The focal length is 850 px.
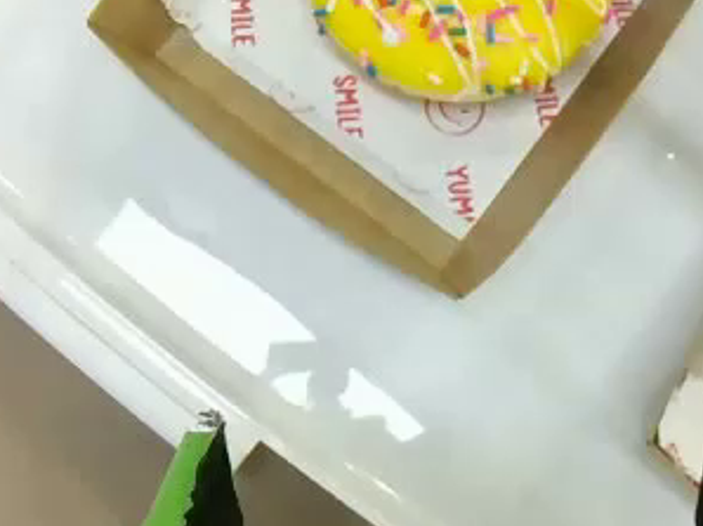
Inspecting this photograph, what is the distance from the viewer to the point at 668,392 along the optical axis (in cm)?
24.5

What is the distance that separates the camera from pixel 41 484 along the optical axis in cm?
24.2

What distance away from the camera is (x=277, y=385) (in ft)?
0.777

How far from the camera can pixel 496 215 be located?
241 millimetres

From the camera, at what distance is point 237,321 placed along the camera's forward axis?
240mm

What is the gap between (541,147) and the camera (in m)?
0.244

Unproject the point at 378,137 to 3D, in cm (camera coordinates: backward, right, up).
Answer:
(-24.8, 0.8, 3.7)

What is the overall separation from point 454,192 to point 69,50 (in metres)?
0.124

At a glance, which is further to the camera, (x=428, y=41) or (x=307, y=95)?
(x=307, y=95)

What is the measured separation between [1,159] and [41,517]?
108 mm

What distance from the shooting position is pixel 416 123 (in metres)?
0.248

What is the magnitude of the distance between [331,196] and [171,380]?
0.067 meters

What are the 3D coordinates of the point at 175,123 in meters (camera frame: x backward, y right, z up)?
(-0.246, -0.052, 0.041)

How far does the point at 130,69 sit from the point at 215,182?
4.1 centimetres

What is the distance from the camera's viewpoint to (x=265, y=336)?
24.0cm

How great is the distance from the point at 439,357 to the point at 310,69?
9.3cm

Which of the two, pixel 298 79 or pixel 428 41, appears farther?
pixel 298 79

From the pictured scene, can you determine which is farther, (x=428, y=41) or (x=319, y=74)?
(x=319, y=74)

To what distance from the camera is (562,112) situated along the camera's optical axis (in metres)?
0.245

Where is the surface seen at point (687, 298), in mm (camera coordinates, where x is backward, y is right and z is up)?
(-248, 103, -11)
